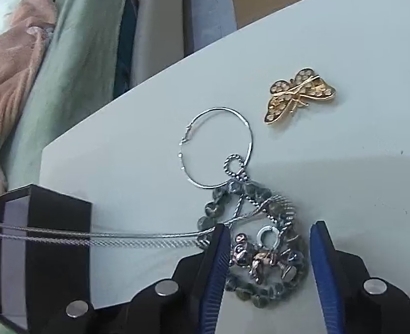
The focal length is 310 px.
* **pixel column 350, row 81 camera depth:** 14.9 centimeters.
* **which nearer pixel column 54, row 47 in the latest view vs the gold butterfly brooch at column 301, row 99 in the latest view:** The gold butterfly brooch at column 301, row 99 in the latest view.
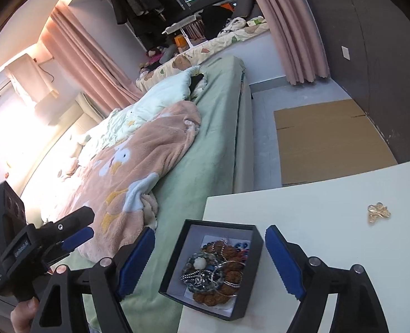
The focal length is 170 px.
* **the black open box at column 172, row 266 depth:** 20.3 centimeters.
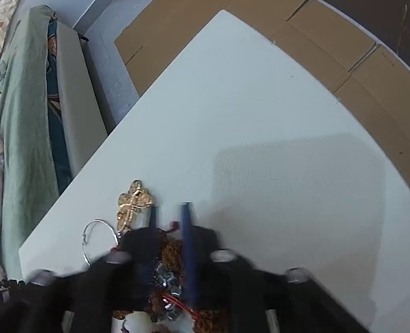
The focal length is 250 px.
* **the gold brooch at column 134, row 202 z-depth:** 17.5 centimeters.
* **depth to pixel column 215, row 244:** 9.5 centimeters.
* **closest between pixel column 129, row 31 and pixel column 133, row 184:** Pixel column 133, row 184.
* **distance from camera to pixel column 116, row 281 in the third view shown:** 7.3 centimeters.
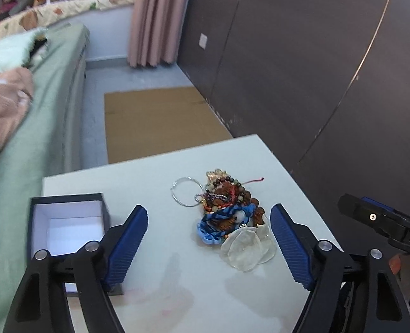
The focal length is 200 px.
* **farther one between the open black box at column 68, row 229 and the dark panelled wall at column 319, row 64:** The dark panelled wall.
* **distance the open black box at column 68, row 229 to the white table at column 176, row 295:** 17.0 centimeters.
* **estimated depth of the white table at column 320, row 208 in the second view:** 20.7 centimeters.
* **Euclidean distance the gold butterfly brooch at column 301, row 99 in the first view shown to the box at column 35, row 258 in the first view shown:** 20.8 centimeters.
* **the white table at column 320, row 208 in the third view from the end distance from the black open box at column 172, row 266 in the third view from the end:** 23.0 centimeters.
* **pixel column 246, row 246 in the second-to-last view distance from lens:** 13.0 centimeters.
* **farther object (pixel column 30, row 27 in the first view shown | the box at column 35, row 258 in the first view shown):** Pixel column 30, row 27 in the first view shown.
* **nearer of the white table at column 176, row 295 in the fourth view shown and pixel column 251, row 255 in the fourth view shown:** The white table at column 176, row 295 in the fourth view shown.
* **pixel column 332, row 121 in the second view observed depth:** 84.7 centimeters.
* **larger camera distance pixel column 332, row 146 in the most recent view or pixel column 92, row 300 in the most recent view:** Pixel column 332, row 146 in the most recent view.
